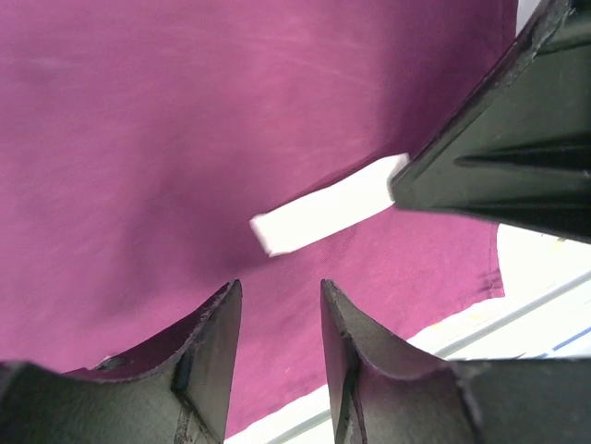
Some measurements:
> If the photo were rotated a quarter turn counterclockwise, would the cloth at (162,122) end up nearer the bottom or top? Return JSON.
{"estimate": "bottom"}
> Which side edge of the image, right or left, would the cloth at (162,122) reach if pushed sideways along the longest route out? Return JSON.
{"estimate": "right"}
